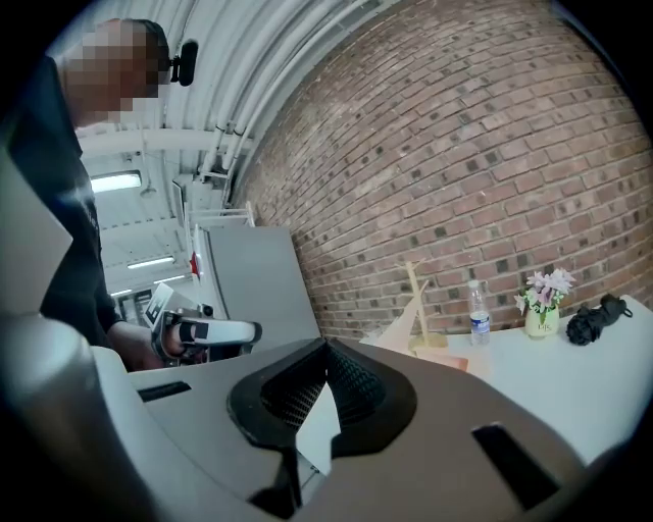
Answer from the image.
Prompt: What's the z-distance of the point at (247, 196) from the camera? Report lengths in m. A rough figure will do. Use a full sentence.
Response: The range from the camera to the point at (247, 196) is 1.60 m.

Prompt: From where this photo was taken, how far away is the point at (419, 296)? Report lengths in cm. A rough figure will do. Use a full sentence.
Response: From the lens, the point at (419, 296) is about 50 cm away.

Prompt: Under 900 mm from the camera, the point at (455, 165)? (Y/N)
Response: Y

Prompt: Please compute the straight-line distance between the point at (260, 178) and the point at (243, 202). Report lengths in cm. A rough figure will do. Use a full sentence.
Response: A straight line from the point at (260, 178) to the point at (243, 202) would be 57 cm long.

